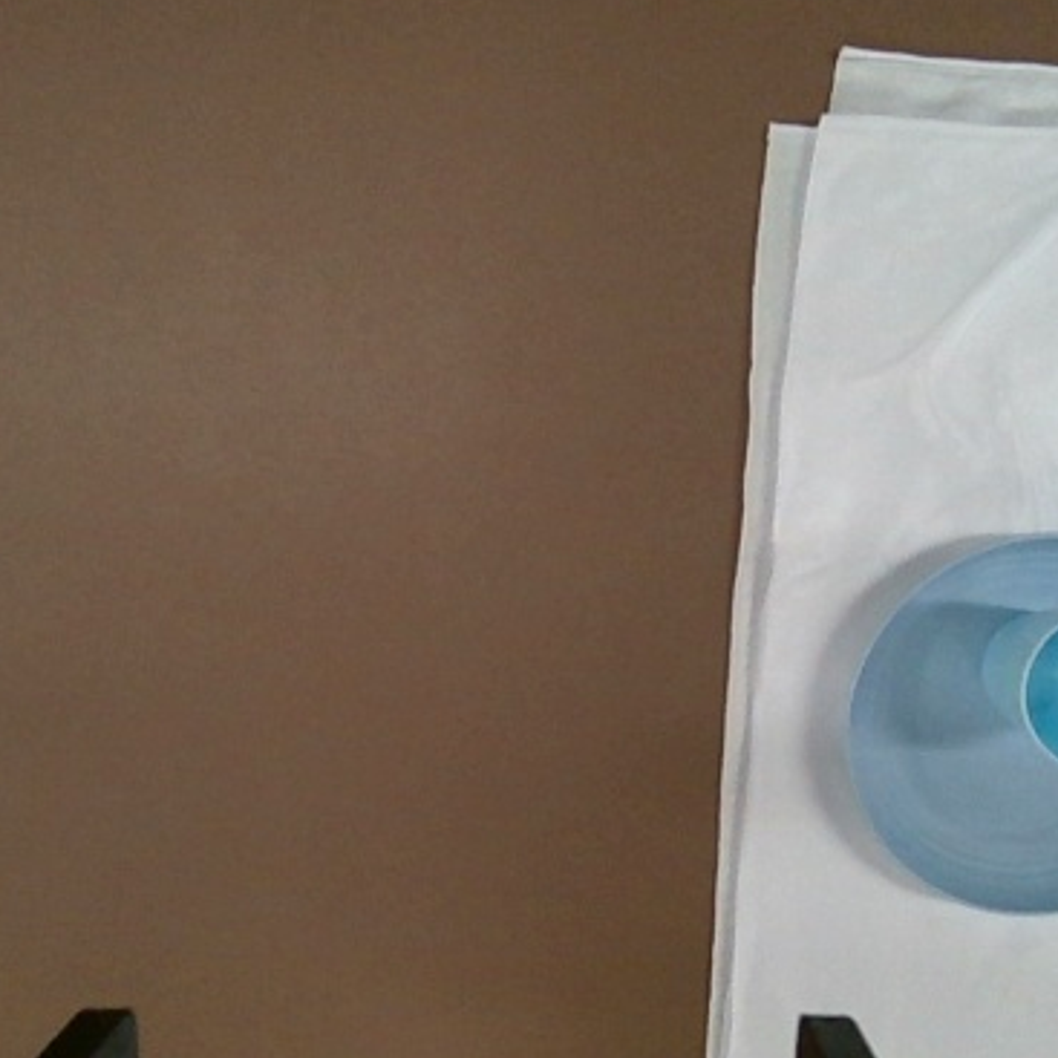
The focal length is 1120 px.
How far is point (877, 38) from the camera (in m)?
0.532
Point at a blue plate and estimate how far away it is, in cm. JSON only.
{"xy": [1010, 831], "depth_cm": 58.7}
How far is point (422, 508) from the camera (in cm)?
58.0
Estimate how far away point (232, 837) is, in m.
0.613
